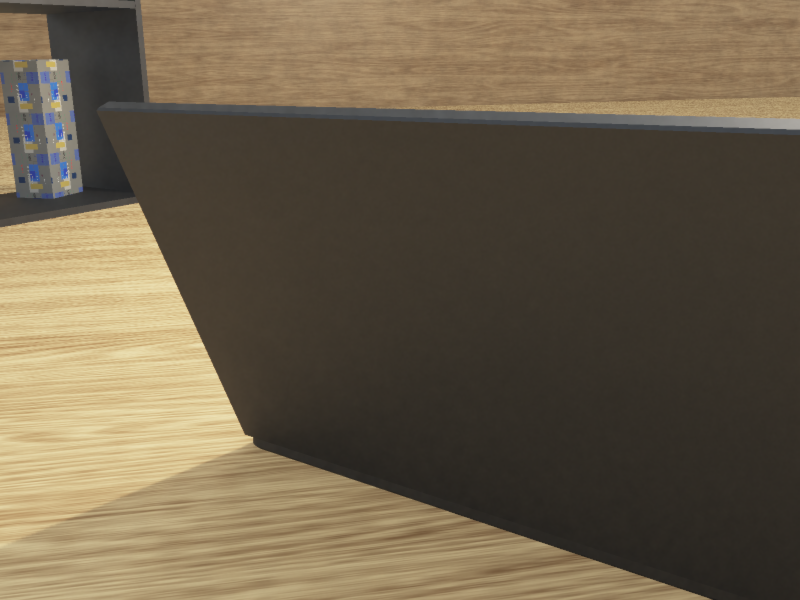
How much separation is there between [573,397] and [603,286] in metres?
0.056

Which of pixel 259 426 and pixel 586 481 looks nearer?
pixel 586 481

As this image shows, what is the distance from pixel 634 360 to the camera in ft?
0.950

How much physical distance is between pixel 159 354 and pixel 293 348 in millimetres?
270

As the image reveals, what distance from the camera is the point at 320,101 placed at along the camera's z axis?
3.712 m

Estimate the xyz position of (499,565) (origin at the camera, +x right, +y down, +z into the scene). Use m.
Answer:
(0.042, 0.113, 0.367)

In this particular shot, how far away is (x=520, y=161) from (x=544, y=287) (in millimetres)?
48

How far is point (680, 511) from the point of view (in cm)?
32.1

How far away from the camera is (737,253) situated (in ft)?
0.801

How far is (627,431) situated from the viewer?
1.022 feet

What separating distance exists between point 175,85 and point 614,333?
3562 mm

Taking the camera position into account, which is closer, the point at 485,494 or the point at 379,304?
the point at 379,304

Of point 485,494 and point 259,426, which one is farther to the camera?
point 259,426

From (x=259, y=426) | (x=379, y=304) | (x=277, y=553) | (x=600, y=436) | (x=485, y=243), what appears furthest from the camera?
(x=259, y=426)

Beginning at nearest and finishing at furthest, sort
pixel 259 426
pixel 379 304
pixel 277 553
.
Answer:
pixel 379 304
pixel 277 553
pixel 259 426

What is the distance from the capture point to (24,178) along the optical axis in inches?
51.58

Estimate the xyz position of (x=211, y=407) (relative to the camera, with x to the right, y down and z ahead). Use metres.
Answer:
(-0.118, 0.067, 0.539)

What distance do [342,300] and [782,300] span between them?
17.4 cm

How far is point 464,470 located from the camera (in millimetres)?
383

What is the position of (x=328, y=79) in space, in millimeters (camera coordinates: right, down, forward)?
(-306, -944, 3694)

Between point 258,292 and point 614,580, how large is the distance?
19.6 centimetres

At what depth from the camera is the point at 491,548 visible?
0.379 m

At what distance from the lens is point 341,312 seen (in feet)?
1.194
